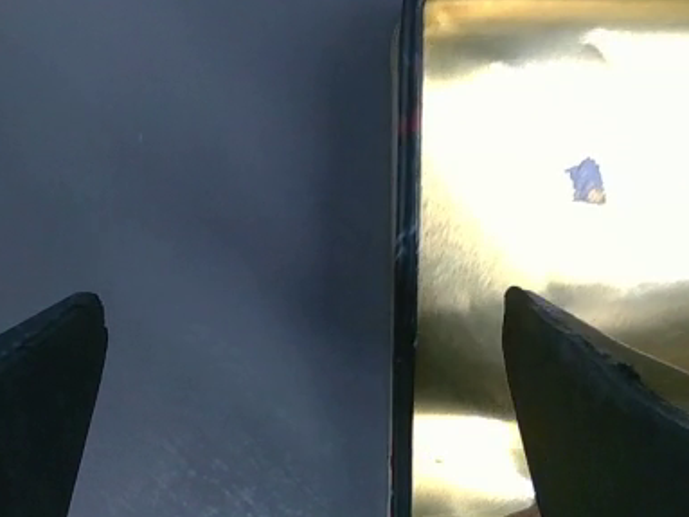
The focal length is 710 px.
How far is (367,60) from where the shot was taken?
187 mm

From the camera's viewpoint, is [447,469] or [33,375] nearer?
[33,375]

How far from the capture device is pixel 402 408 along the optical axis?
14.7cm

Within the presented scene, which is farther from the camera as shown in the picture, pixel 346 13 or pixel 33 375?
pixel 346 13

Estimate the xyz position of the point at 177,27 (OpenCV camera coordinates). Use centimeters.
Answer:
(-4.6, -6.3, 18.6)

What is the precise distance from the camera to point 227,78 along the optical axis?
187 mm

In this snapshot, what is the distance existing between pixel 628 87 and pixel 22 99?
16.2 cm

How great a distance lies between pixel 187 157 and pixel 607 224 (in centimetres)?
11.2

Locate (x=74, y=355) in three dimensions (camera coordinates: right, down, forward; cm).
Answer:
(-5.0, 1.8, 12.8)

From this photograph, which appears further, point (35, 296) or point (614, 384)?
point (35, 296)

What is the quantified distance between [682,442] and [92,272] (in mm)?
156

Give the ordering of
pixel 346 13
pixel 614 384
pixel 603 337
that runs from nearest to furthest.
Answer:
1. pixel 614 384
2. pixel 603 337
3. pixel 346 13

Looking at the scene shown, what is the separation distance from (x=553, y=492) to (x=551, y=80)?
10.5 centimetres

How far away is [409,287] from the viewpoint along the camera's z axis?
0.14 metres

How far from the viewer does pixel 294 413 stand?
19.7cm

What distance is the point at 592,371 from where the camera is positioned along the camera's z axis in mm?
104

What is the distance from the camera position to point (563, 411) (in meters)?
0.12

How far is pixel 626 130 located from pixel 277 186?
3.61 inches

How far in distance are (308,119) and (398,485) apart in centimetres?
9.5

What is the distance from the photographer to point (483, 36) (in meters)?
0.18

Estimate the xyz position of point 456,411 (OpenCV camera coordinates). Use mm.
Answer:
(29, 40, 192)

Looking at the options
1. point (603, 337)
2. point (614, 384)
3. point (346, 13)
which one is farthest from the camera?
point (346, 13)

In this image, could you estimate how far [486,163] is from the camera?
0.605ft
